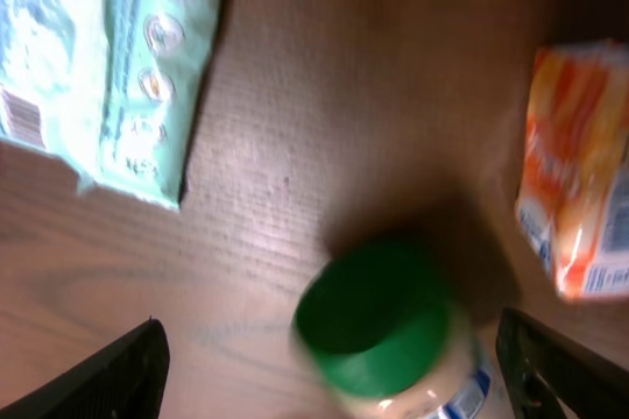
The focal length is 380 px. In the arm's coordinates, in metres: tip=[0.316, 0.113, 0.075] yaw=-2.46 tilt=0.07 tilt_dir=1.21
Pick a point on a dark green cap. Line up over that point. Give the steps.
Dark green cap: pixel (372, 319)
Where the gripper would land: (337, 198)
Offset right in the image: about 0.015 m
Offset up in the image: about -0.020 m
Image right, in the arm's axes = (cos(yaw), sin(yaw)) = (cos(-2.46), sin(-2.46)) = (-0.777, -0.630)
Image up, in the arm's axes = (-sin(yaw), cos(yaw)) = (0.630, -0.777)
Move = offset right * image right + offset up * image up = 0.015 * (-0.777, -0.630) + (-0.020) * (0.630, -0.777) = (-0.024, 0.006) m
New position = tip + move = (0.316, 0.113) + (-0.024, 0.006) = (0.292, 0.119) m
Distance to move = sqrt((-0.024)^2 + 0.006^2) = 0.025 m
Already lined up (within 0.02 m)? 0.025 >= 0.02, so no
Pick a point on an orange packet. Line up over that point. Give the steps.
Orange packet: pixel (613, 111)
Where the gripper would land: (337, 198)
Offset right in the image: about 0.073 m
Offset up in the image: about 0.053 m
Image right, in the arm's axes = (cos(yaw), sin(yaw)) = (cos(-2.46), sin(-2.46)) = (-0.777, -0.630)
Image up, in the arm's axes = (-sin(yaw), cos(yaw)) = (0.630, -0.777)
Move = offset right * image right + offset up * image up = 0.073 * (-0.777, -0.630) + 0.053 * (0.630, -0.777) = (-0.023, -0.087) m
New position = tip + move = (0.316, 0.113) + (-0.023, -0.087) = (0.293, 0.026) m
Distance to move = sqrt((-0.023)^2 + (-0.087)^2) = 0.090 m
Already lined up (within 0.02 m)? 0.090 >= 0.02, so no
